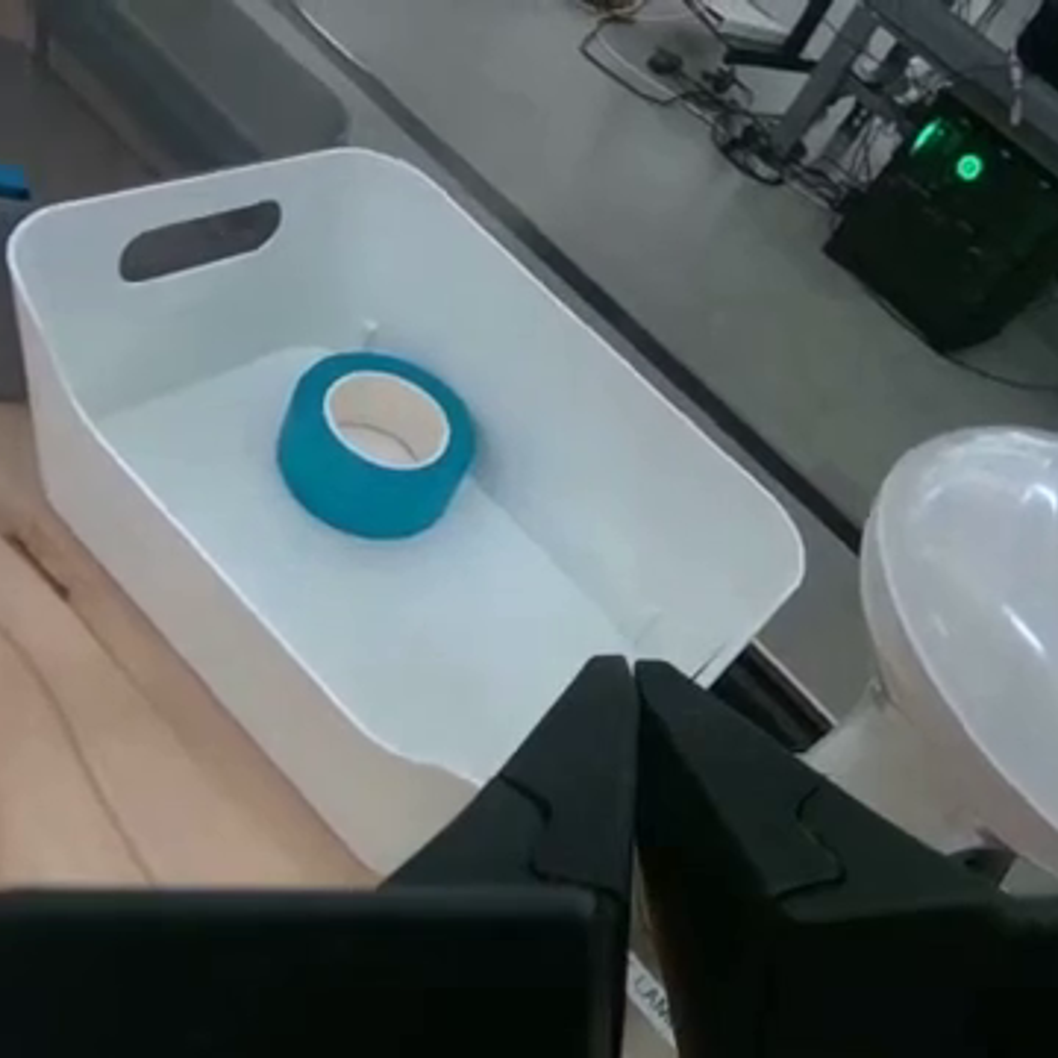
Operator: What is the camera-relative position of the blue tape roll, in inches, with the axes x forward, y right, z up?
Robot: [11.9, -2.0, 0.5]
